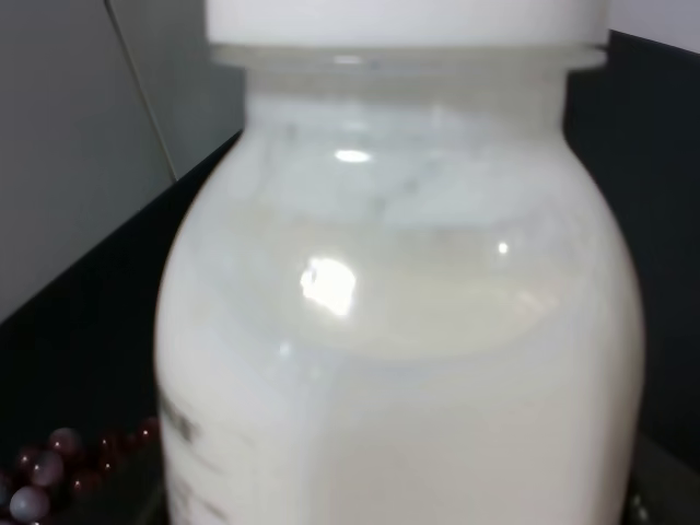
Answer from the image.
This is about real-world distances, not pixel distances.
[request] Calculate the distance from point (618, 61) to point (63, 273).
[reply] approx 509 millimeters
[request] Calculate the distance from point (125, 59) to point (82, 27).
[reply] approx 45 millimeters
[request] Calculate the distance from point (58, 271) to point (165, 152).
[reply] approx 140 millimeters
[request] Compare the depth of point (165, 152) and point (137, 385); which is closer to the camera?
[reply] Pretty sure it's point (137, 385).
[request] Tell me the distance from the viewpoint to point (125, 59).
[reply] Around 527 millimeters.
